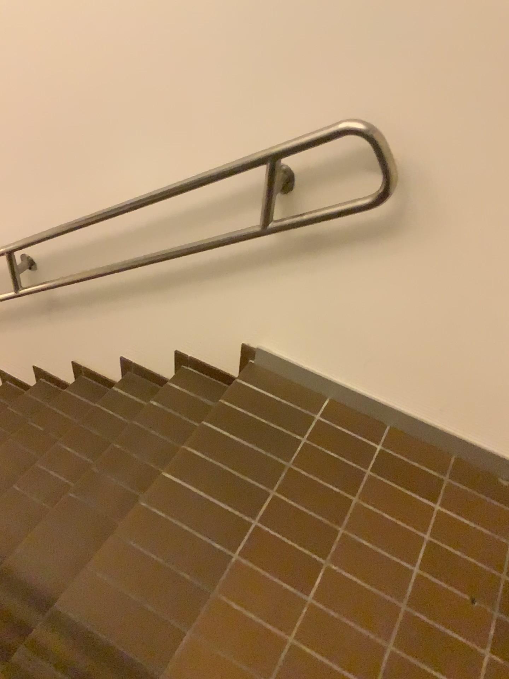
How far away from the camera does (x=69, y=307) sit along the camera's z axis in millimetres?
2326

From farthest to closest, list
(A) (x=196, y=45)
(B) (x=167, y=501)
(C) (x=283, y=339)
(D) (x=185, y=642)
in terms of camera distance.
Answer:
(C) (x=283, y=339)
(B) (x=167, y=501)
(A) (x=196, y=45)
(D) (x=185, y=642)

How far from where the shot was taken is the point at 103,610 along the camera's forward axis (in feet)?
4.23

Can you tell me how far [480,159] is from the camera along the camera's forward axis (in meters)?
1.19

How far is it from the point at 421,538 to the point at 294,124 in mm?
1120

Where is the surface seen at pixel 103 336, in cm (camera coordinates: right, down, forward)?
(-62, 2, 231)

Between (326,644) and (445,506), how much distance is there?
20.8 inches

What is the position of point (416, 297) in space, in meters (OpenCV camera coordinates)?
(0.42, -0.09, 1.46)

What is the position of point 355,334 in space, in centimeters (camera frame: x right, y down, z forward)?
(30, 1, 164)

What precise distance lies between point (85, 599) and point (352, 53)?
136 centimetres

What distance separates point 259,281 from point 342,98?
61 centimetres

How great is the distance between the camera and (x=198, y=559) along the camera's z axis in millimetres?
1397

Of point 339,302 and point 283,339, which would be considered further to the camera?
point 283,339

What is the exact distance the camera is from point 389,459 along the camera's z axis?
1685 millimetres

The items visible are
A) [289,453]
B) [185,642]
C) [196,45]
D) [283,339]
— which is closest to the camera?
[185,642]

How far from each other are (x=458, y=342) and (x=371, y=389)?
344 mm

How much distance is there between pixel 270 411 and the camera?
1782mm

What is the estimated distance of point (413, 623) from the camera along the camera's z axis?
4.39 feet

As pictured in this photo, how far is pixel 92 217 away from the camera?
1.91 metres

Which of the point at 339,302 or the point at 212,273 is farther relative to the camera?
the point at 212,273

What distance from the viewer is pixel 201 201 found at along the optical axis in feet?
5.37

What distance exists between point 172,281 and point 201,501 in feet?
2.48

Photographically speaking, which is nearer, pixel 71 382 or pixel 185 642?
pixel 185 642
